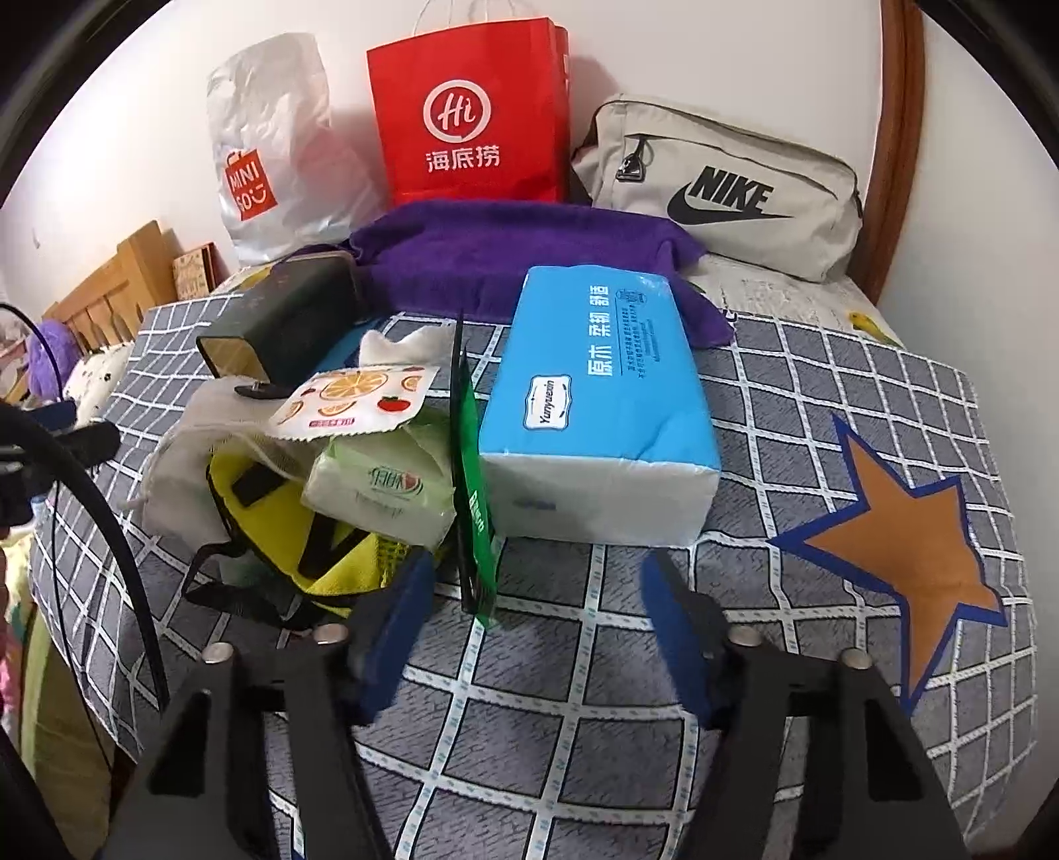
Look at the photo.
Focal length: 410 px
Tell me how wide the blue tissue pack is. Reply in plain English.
My estimate is 84 millimeters.
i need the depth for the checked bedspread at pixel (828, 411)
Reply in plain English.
That's 223 millimeters.
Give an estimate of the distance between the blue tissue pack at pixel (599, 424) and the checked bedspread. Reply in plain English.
They're about 193 millimeters apart.
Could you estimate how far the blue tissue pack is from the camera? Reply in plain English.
Estimated at 140 millimeters.
